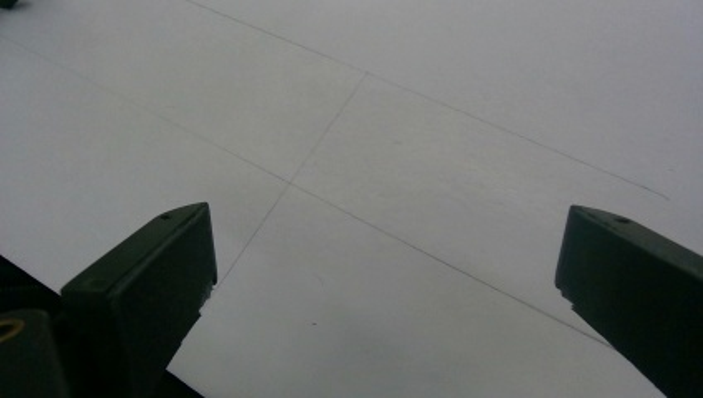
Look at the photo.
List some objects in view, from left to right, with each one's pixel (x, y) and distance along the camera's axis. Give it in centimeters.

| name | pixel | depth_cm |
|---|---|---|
| black plastic part | [135, 307] | 7.1 |
| black plastic part | [637, 287] | 8.6 |

